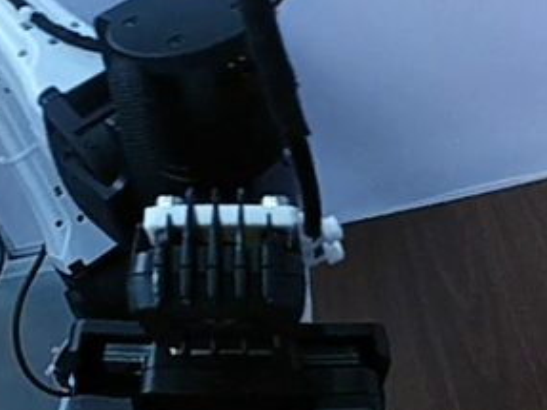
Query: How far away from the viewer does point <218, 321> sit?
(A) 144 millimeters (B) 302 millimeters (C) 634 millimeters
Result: (A)
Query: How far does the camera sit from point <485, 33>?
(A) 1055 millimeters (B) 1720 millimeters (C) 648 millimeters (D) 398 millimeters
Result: (C)
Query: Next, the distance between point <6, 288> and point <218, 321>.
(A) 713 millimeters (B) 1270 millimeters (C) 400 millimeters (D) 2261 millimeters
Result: (A)
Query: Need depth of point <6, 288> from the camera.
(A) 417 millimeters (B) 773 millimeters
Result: (B)
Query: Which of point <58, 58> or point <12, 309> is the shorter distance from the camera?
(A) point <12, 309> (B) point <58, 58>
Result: (B)
